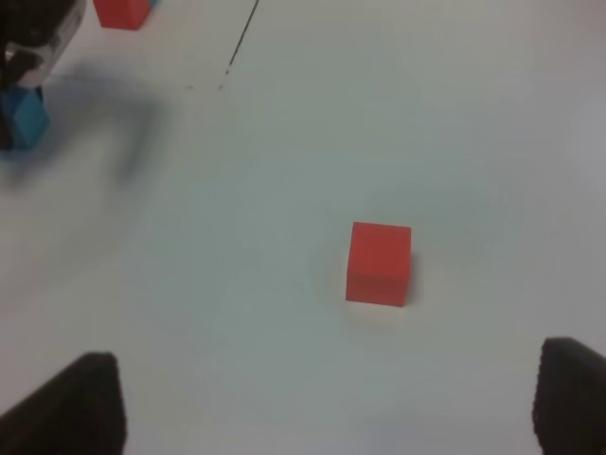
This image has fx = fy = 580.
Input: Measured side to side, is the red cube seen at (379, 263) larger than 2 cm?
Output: Yes
